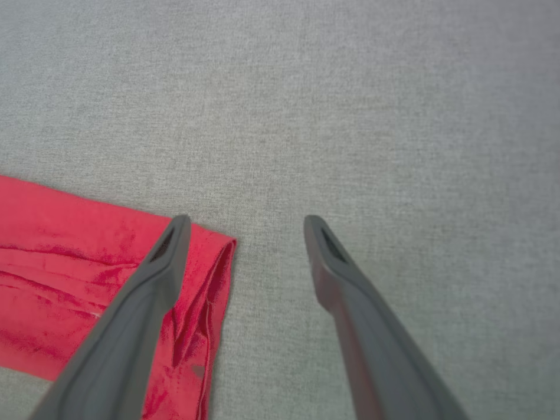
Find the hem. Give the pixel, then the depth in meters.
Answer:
[225, 243], 0.166 meters

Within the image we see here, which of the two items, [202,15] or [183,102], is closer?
[183,102]

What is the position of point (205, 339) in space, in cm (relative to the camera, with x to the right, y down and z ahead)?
(-4.2, 7.3, 15.8)

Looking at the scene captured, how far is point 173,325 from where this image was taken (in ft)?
0.51

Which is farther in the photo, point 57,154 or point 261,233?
point 57,154

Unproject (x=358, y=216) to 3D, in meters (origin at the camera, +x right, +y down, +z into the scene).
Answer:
(0.044, 0.003, 0.171)

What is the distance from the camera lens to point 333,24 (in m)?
0.21

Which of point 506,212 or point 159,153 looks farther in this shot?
point 159,153

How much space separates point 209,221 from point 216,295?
4.5cm

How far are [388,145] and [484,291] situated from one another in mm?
92

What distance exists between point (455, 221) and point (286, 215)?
0.299ft

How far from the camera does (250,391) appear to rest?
0.513 ft

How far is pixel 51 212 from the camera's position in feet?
0.58

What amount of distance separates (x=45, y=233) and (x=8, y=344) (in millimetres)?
77

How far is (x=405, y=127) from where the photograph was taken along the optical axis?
7.19 inches

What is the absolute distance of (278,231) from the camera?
172 mm

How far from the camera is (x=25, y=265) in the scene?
171 mm

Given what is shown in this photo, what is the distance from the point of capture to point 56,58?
0.766 ft
